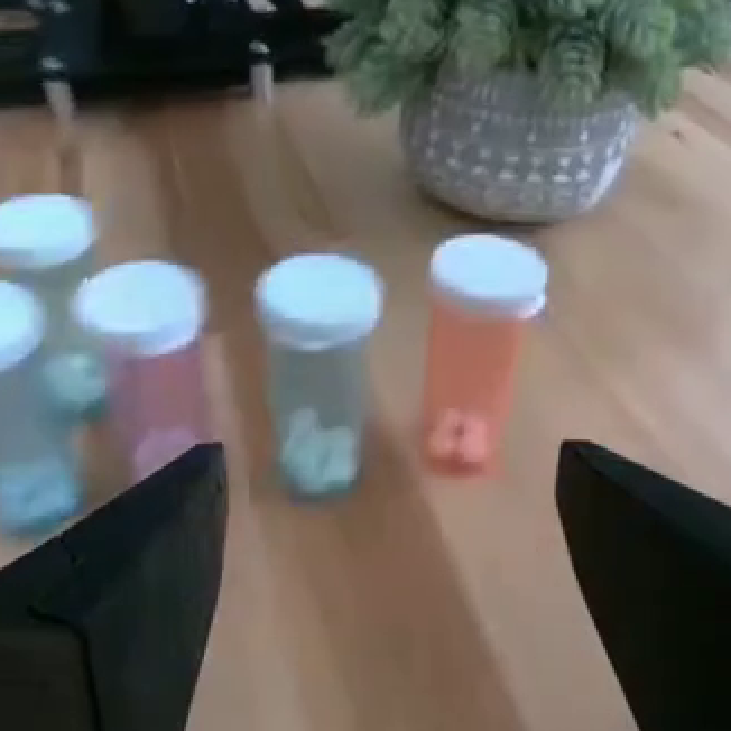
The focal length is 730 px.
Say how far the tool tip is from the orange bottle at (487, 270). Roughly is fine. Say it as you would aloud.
Seventy-two millimetres.

